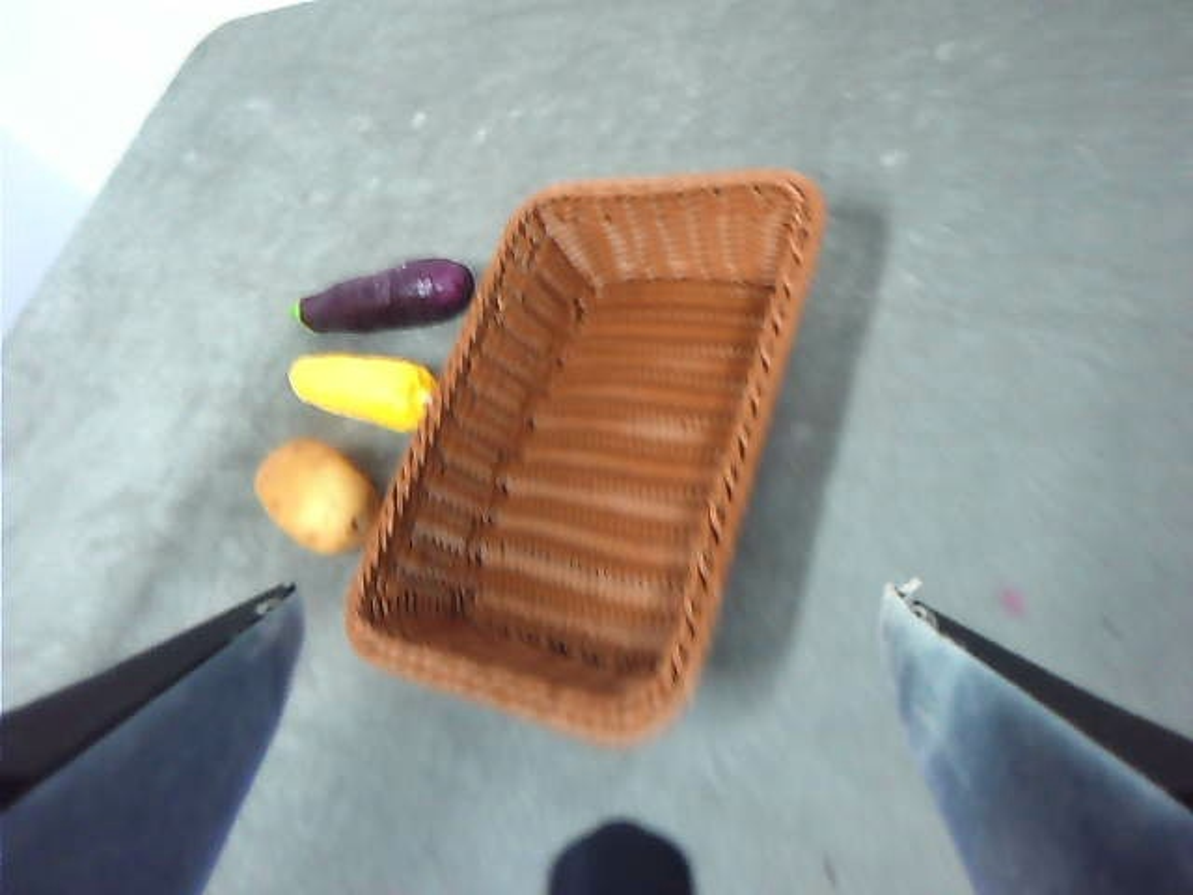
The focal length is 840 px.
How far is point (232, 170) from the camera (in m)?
0.793
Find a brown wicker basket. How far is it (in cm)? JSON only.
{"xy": [593, 446], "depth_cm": 47.6}
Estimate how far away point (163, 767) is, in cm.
8.9
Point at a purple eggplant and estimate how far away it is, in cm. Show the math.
Pixel: (386, 297)
Endpoints: (383, 271), (391, 328)
Apparent span = sqrt((391 - 383)**2 + (328 - 271)**2) = 58 px
Physical span ~ 3.9 cm
Depth = focal length * physical span / apparent span = 840 * 3.9 / 58 = 56.5 cm
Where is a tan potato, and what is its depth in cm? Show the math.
Pixel: (314, 493)
Endpoints: (283, 531), (353, 461)
Apparent span = sqrt((353 - 283)**2 + (531 - 461)**2) = 99 px
Physical span ~ 5.7 cm
Depth = focal length * physical span / apparent span = 840 * 5.7 / 99 = 48.4 cm
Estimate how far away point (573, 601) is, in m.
0.436
